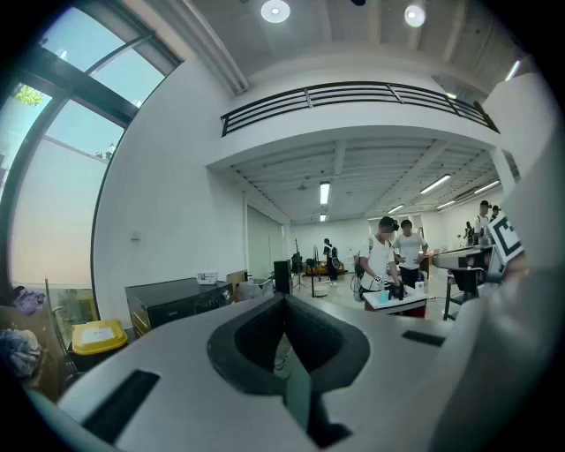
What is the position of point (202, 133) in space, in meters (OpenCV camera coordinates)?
(-1.258, -1.525, 1.703)

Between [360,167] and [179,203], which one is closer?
[179,203]

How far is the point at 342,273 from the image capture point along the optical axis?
5133 millimetres

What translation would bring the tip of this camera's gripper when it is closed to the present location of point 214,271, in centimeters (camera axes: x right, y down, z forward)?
(-47.6, 25.4, 76.1)

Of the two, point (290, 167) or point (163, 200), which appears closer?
point (163, 200)

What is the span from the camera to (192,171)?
61.65 inches

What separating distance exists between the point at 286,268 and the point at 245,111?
374.1 centimetres

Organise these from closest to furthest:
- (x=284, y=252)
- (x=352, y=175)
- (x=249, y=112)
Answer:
(x=249, y=112), (x=352, y=175), (x=284, y=252)

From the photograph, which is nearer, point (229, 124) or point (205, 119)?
point (205, 119)

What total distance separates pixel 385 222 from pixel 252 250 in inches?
110.25

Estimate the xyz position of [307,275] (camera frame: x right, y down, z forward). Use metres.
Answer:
(1.121, 2.001, 5.385)

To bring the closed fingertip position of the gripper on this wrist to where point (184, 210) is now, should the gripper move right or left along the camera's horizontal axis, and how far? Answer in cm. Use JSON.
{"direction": "left", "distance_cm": 120.8}

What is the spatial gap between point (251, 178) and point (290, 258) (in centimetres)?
392.9

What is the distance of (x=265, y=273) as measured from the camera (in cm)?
380.6

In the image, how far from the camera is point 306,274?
211.67 inches

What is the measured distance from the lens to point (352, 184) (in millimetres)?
2985

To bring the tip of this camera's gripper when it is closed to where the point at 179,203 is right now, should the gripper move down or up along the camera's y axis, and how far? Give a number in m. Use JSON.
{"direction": "up", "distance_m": 0.356}

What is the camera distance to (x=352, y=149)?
188.2 centimetres

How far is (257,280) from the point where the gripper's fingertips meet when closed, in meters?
2.699

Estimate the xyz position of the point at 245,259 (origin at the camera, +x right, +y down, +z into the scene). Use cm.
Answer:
(-71.3, 64.6, 263.7)

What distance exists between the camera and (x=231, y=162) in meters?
1.869

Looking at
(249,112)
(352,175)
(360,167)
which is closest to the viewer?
(249,112)

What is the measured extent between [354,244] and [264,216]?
3903 millimetres

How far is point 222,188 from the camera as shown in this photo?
2.196 metres

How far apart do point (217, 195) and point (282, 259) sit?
3979mm

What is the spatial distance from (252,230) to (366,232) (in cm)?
473.2

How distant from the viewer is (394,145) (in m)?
1.608
